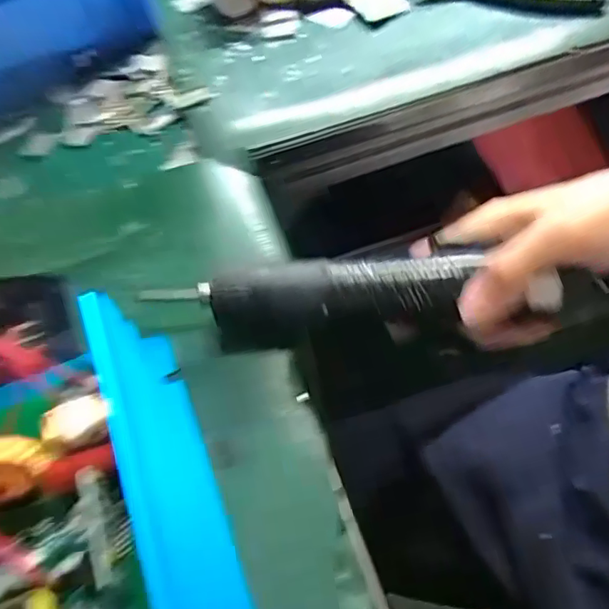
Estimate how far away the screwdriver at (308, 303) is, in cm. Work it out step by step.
Edge pixels: (172, 301), (478, 252)
Real span parallel to the image plane ~ 16.5 cm
Span in pixels = sqrt((478 - 172)**2 + (301 - 252)**2) = 310 px
Focal length ~ 530 px
Distance = focal length * real span / span in pixels = 530 * 16.5 / 310 = 28.2 cm
